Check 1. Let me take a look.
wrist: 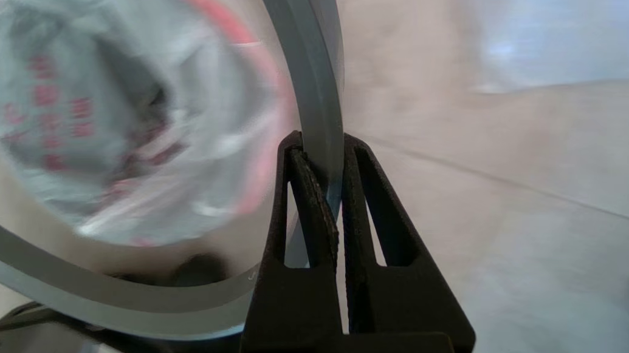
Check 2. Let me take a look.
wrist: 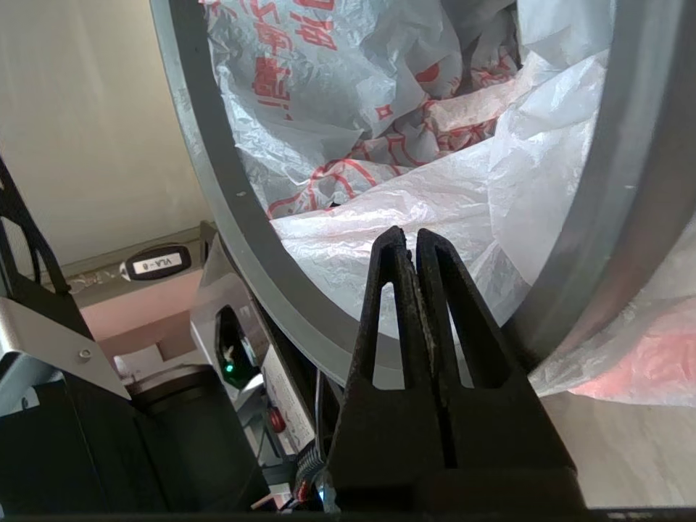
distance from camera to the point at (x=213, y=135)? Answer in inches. about 10.2 inches
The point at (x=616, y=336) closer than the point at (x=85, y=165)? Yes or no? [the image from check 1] no
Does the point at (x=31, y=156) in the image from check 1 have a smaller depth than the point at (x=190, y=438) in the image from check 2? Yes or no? yes
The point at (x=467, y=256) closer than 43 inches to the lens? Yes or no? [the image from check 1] yes
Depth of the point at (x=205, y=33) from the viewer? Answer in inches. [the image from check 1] about 10.9 inches
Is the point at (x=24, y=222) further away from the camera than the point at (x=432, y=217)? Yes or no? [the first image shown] yes
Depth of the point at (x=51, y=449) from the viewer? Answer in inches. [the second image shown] about 14.4 inches
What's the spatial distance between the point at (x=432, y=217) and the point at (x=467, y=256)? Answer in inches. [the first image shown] about 3.2 inches
